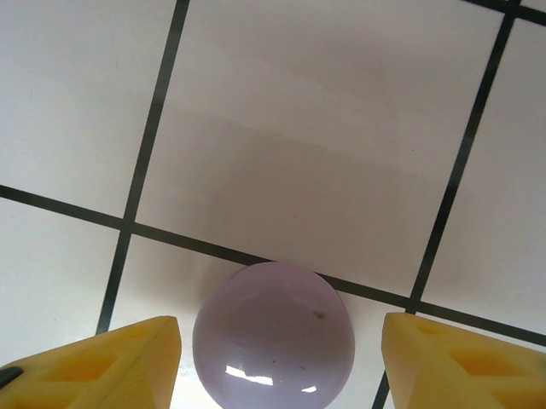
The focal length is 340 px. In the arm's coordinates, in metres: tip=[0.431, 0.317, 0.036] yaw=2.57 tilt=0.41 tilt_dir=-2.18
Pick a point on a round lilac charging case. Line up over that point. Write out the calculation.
Round lilac charging case: at (273, 336)
Spot straight below the gripper: (280, 332)
Error right in the image ≈ -0.003 m
Error up in the image ≈ -0.002 m
Image right, in the arm's axes = (cos(yaw), sin(yaw)) = (cos(2.57), sin(2.57)) = (-0.841, 0.541)
Image up, in the arm's axes = (-sin(yaw), cos(yaw)) = (-0.541, -0.841)
Move = error right · image right + error up · image up = -0.003 · (-0.841, 0.541) + (-0.002) · (-0.541, -0.841) = (0.004, 0.000) m
Target = tip + move = (0.431, 0.317) + (0.004, 0.000) = (0.435, 0.317) m
Distance to move = √(0.004² + 0.000²) = 0.004 m
Lined up before moving (within 0.02 m)? 0.004 < 0.02, so yes
